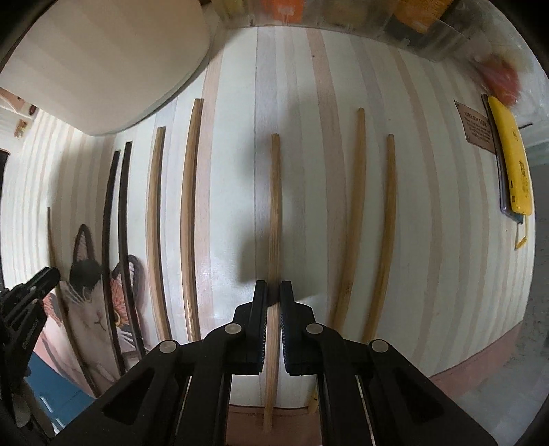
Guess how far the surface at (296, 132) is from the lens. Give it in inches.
about 4.8in
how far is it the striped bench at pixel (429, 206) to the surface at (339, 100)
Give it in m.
about 0.100m
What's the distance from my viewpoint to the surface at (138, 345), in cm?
about 12.4cm
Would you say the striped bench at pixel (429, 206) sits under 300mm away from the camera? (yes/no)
yes
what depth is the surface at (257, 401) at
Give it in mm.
about 131mm
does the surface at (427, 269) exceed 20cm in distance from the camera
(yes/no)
no
